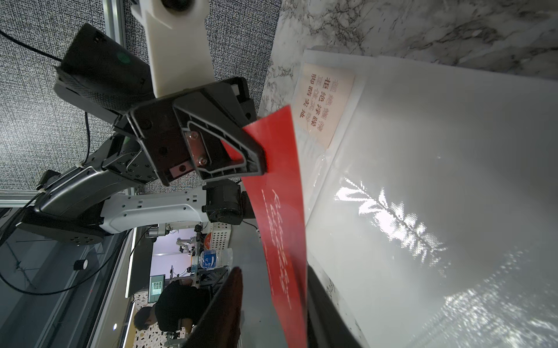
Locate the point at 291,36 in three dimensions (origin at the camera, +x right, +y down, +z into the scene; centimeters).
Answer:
(4.8, -28.7, 45.4)

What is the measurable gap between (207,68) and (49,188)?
36.8cm

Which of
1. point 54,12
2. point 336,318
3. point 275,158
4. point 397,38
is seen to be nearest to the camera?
point 336,318

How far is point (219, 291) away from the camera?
77mm

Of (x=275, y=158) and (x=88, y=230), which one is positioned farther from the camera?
(x=88, y=230)

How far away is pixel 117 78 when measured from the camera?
165mm

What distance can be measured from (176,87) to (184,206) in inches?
12.59

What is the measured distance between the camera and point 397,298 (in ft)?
0.572

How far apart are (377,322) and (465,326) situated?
75 mm

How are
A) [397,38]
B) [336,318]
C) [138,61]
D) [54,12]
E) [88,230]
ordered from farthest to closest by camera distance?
[54,12]
[88,230]
[397,38]
[138,61]
[336,318]

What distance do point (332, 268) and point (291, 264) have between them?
18.8 centimetres

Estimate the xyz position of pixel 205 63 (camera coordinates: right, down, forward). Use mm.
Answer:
(-44, -66, 131)

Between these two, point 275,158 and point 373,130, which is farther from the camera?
point 373,130

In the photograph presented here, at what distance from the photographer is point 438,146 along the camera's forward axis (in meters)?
0.150

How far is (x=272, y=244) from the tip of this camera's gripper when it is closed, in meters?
0.022

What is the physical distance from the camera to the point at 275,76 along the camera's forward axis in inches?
20.94

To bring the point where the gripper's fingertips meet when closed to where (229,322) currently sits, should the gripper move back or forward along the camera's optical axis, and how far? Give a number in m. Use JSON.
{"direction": "back", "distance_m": 0.022}

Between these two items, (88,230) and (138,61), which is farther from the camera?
(88,230)

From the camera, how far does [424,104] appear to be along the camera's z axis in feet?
0.520

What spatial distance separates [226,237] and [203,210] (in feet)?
1.655

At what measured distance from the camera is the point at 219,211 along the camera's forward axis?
411 mm

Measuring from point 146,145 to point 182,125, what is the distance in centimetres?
2.7

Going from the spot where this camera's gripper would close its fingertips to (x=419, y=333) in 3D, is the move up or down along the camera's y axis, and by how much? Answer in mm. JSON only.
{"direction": "down", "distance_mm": 74}

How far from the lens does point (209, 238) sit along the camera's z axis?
90.1cm

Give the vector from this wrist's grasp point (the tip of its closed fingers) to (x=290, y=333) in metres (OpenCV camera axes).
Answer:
(0.009, 0.032, 0.009)

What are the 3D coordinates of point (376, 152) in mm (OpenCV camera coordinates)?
(107, -16, 200)

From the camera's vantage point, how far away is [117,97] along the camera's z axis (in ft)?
0.555
